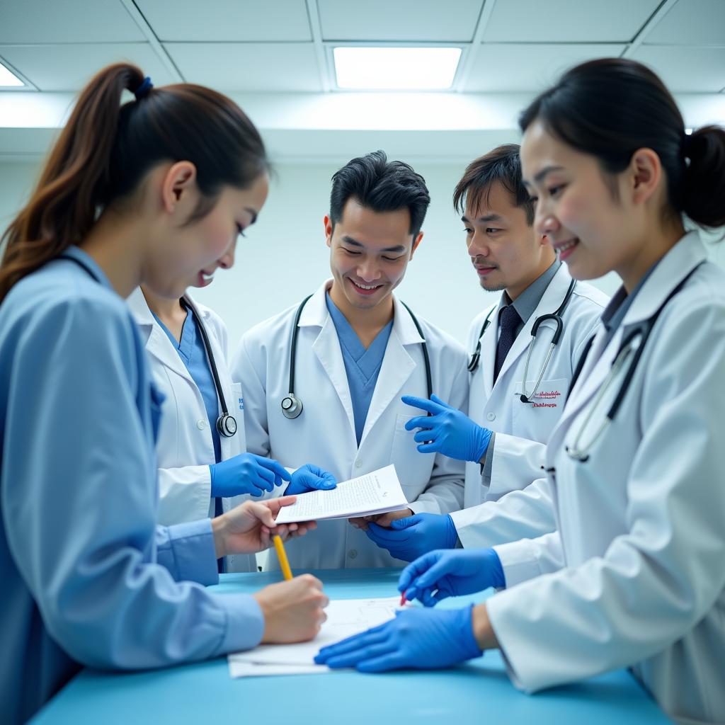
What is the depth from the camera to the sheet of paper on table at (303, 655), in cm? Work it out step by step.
Edge pixels: (252, 676), (399, 596)
True size across the line of sight ≈ 24.9 cm
Size in the image = √((399 - 252)² + (676 - 596)²) = 167 px
Focal length ≈ 670 px
Distance = focal length × true size / size in the image = 670 × 24.9 / 167 = 99.9 cm
